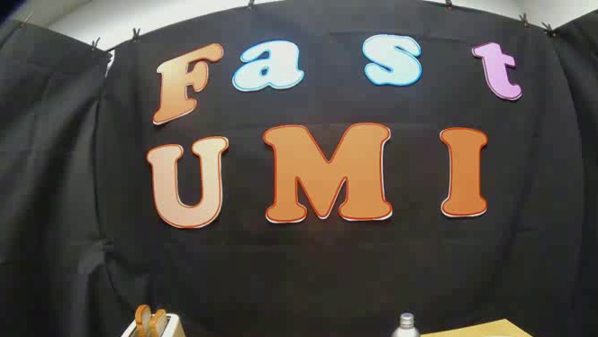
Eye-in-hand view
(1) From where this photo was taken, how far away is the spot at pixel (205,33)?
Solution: I'd estimate 95.1 cm.
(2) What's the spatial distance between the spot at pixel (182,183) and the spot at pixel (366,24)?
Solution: They're about 82.8 cm apart.
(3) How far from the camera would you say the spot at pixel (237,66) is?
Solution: It's roughly 90.5 cm from the lens.
